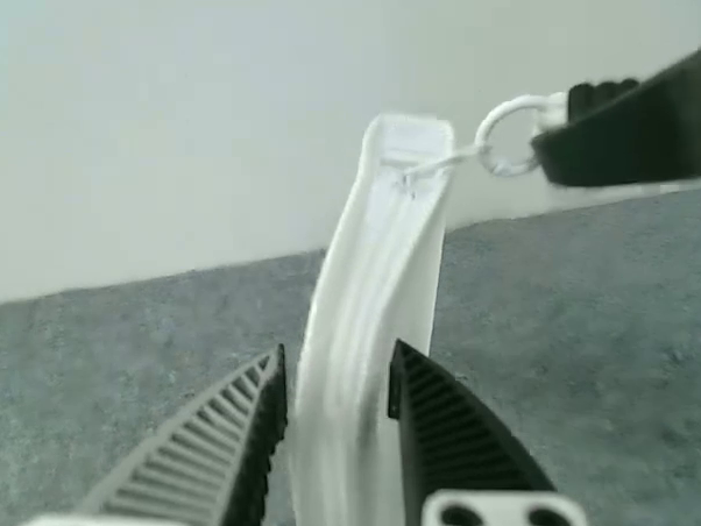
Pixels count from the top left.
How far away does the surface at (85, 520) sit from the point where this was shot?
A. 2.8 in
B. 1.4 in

A

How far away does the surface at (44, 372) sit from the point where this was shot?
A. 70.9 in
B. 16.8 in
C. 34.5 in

B

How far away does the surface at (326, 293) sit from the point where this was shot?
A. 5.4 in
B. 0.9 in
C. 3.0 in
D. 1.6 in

A

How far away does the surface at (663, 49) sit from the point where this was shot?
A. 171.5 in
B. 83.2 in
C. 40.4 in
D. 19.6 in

D

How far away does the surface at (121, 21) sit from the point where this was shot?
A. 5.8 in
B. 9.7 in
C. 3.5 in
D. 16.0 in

D

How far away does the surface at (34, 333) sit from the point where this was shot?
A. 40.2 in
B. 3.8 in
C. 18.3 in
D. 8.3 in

C

